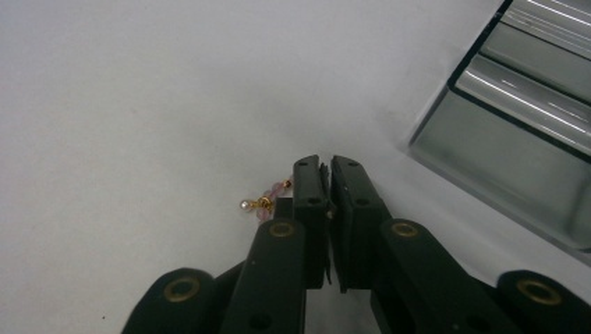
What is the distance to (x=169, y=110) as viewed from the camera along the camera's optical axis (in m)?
0.13

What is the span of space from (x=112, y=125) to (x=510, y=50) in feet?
0.60

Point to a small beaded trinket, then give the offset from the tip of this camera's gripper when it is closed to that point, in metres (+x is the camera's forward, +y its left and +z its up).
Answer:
(262, 202), offset (0.000, 0.021, -0.007)

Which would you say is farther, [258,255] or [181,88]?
[181,88]

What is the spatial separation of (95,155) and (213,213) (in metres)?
0.06

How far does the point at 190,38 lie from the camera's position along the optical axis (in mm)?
148

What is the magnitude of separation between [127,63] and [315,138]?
97 millimetres

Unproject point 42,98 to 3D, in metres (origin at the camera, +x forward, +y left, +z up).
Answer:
(0.134, 0.112, 0.031)

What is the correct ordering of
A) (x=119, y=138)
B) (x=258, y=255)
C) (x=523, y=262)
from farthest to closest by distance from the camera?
(x=119, y=138)
(x=523, y=262)
(x=258, y=255)

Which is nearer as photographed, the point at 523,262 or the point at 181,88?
the point at 523,262

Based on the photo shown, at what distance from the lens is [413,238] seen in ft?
0.21

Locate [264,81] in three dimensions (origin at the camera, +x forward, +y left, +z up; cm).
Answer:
(13.7, 1.4, 3.9)

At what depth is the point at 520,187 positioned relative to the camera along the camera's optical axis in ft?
0.37

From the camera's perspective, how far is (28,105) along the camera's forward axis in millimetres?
132

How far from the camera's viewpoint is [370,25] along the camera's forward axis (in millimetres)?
152

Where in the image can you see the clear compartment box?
[515,118]

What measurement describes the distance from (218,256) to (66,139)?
0.271 ft

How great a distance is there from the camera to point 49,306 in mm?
98

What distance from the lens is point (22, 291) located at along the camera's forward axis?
0.10m
